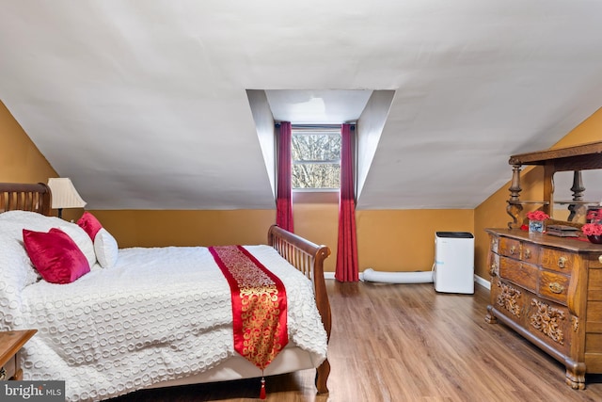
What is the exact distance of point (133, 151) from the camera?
132 inches

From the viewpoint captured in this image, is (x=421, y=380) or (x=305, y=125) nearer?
(x=421, y=380)

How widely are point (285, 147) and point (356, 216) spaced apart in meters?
1.29

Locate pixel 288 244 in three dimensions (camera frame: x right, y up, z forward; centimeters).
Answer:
(-10, -34, 273)

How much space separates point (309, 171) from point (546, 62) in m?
2.86

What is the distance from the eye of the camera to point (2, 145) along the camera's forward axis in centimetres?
284

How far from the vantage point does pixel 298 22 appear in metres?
1.96

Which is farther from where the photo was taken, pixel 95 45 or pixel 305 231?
pixel 305 231

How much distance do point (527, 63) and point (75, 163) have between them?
13.2ft

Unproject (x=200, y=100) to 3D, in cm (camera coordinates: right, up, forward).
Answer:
(-79, 79, 271)

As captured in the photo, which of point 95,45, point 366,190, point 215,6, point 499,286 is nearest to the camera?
point 215,6

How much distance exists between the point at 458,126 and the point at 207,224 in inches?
123

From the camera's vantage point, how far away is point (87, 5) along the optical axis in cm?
193

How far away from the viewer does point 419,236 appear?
4531 mm

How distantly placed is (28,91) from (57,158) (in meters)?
0.94

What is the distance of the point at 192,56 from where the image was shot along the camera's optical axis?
227 centimetres

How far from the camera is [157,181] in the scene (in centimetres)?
385

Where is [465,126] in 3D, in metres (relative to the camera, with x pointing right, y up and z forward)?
(1.42, 0.64, 2.98)

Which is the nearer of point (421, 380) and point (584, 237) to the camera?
point (421, 380)

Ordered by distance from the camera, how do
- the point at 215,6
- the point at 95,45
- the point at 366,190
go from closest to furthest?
1. the point at 215,6
2. the point at 95,45
3. the point at 366,190

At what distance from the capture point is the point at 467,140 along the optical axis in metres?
3.16

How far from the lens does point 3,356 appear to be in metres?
1.12

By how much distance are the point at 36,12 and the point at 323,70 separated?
175 centimetres
